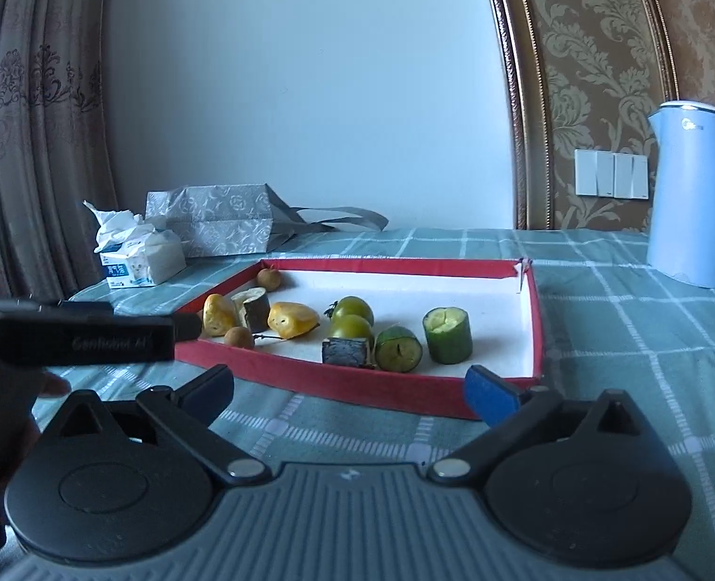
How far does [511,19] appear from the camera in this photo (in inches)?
18.33

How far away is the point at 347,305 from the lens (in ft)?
0.949

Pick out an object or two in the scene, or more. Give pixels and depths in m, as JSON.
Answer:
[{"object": "dark block", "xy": [345, 351], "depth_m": 0.224}]

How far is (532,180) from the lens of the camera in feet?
1.917

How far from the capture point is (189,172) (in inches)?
35.97

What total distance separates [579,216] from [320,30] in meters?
0.706

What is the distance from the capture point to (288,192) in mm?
848

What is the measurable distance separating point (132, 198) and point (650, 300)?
136.9 centimetres

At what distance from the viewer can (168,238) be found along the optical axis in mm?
525

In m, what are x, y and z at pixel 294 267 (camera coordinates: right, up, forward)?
(-0.077, 0.029, 0.427)

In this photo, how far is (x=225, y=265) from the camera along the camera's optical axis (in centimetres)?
55.5

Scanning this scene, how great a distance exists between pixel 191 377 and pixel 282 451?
0.411ft

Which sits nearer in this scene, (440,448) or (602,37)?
(440,448)

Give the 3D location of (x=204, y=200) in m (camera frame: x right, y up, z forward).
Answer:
(-0.271, 0.159, 0.570)

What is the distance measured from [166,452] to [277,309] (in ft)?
0.819

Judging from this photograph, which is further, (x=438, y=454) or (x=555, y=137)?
(x=555, y=137)

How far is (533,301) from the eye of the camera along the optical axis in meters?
0.256

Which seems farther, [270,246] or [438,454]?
[270,246]
